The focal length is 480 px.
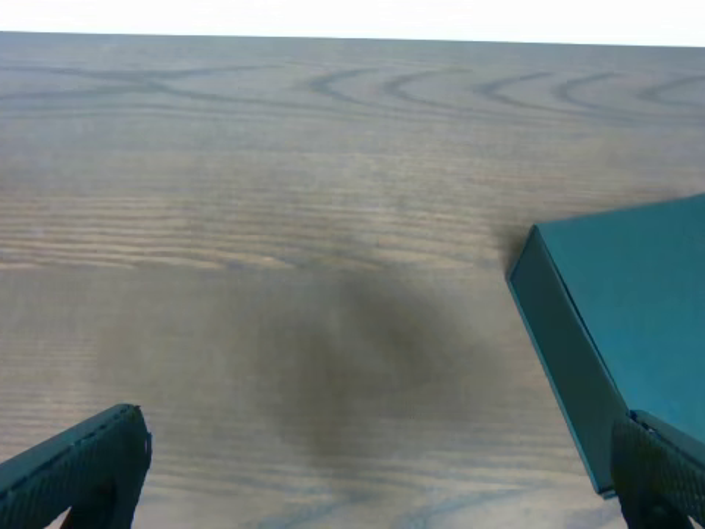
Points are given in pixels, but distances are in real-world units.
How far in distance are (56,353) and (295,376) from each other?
18.8 centimetres

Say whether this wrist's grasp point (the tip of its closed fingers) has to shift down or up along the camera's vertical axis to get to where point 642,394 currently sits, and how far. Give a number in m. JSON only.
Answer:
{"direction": "down", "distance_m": 0.043}

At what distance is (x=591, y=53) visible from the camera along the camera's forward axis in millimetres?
589

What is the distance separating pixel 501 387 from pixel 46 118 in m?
0.540

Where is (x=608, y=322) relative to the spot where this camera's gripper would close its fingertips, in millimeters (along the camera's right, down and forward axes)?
(160, 4, 201)

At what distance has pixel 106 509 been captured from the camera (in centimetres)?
8.6

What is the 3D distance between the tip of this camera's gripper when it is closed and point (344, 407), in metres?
0.268

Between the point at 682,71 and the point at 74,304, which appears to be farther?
the point at 682,71

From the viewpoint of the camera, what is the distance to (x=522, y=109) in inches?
20.94

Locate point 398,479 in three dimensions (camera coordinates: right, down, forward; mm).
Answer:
(32, 148, 325)

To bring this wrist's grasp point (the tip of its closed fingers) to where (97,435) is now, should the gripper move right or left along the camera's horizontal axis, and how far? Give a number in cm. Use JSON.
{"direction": "left", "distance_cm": 4.8}

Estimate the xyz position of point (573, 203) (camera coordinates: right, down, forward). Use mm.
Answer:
(218, -60, 457)

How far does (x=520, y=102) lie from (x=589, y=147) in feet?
0.316

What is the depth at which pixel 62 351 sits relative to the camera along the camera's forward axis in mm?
383

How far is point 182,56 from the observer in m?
0.590

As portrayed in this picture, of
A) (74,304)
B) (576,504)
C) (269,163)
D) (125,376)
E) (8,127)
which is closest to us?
(576,504)

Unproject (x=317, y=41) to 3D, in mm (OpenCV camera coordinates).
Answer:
(-43, -281, 604)

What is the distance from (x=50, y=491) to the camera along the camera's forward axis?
7.1cm

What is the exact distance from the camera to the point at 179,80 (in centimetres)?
56.6

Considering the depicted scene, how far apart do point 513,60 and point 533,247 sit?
34.2 cm

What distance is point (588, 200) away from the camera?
459 millimetres

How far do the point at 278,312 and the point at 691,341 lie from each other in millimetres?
297

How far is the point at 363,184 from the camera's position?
0.474 meters

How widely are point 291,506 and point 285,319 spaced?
13.9cm

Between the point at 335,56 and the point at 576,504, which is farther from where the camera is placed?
the point at 335,56

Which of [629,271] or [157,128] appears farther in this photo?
[157,128]

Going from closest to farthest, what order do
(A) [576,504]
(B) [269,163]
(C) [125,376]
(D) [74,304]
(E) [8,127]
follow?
(A) [576,504]
(C) [125,376]
(D) [74,304]
(B) [269,163]
(E) [8,127]
